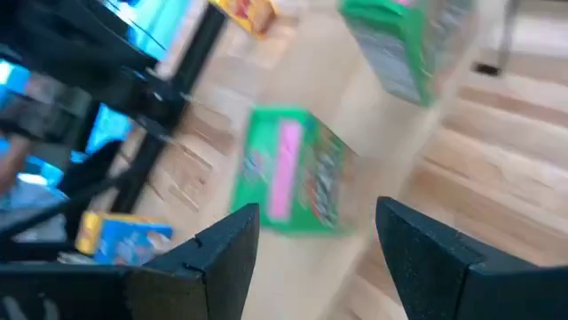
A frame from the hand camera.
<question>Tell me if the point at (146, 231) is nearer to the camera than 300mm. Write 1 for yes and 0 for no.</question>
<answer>0</answer>
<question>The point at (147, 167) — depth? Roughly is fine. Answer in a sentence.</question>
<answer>That's 678mm.</answer>
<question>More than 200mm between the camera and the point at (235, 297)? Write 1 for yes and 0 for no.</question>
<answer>0</answer>
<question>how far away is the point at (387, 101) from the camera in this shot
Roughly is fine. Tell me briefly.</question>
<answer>264mm.</answer>
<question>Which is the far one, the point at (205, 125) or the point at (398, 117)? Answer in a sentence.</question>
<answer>The point at (205, 125) is farther.</answer>
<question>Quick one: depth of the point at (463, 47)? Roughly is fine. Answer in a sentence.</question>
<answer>I'd estimate 222mm.</answer>
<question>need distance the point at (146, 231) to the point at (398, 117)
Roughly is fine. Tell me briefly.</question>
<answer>Around 509mm.</answer>
